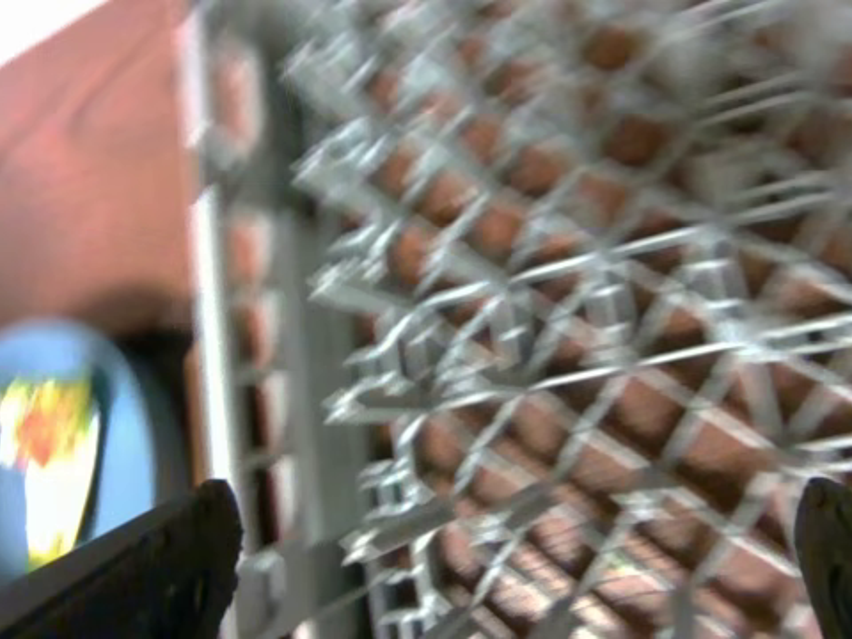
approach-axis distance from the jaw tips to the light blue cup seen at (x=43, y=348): 0.248 metres
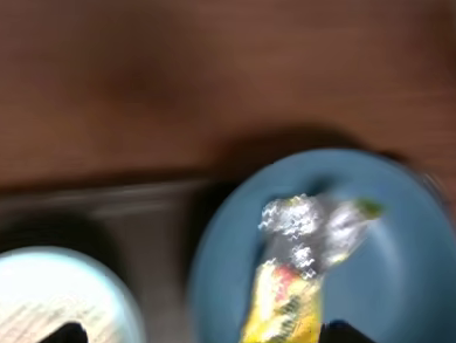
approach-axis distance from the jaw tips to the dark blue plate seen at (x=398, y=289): 0.167 metres
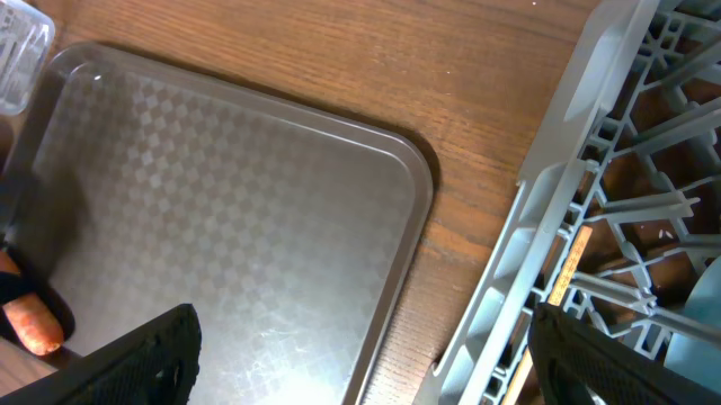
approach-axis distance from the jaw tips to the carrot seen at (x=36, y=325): 0.187 metres
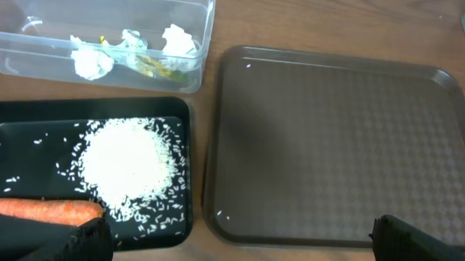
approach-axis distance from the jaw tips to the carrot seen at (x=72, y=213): 0.173 metres
